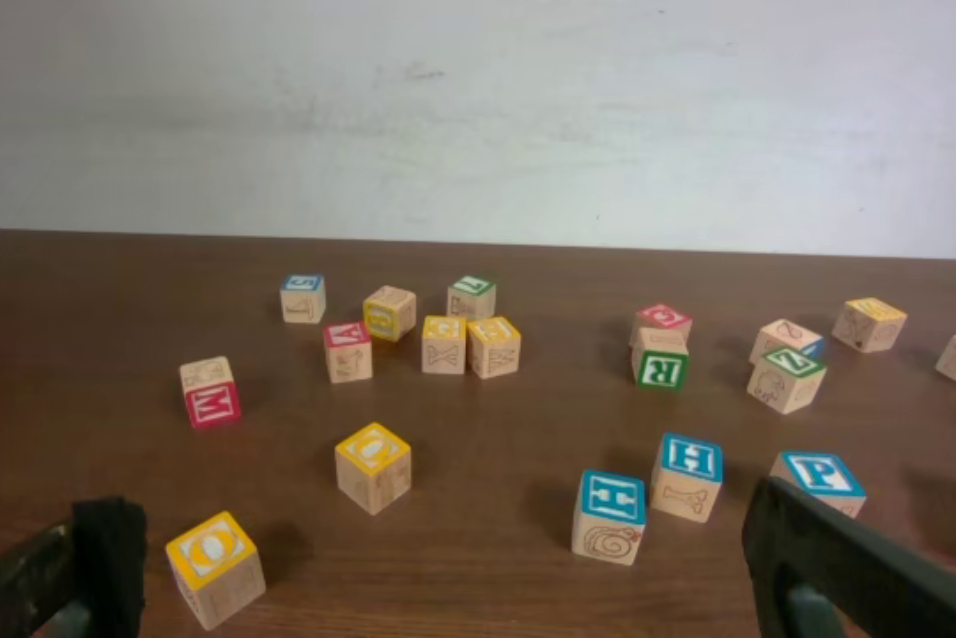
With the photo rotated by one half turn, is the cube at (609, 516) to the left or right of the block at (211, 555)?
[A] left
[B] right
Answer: [A]
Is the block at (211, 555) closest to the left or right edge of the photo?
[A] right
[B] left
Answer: [B]
